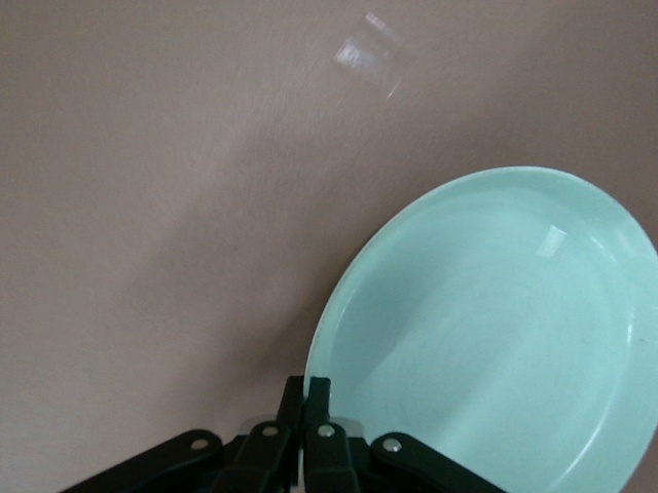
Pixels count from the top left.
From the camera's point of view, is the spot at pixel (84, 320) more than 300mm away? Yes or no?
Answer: No
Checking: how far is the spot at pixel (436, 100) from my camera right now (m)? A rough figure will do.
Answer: That's 0.18m.
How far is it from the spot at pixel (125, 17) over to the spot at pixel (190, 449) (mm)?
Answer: They're about 168mm apart.
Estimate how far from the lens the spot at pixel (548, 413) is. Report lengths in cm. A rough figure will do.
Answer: Looks like 20cm.
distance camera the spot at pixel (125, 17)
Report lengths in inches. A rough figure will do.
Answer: That's 6in.
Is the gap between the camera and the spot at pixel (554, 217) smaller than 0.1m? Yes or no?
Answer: No
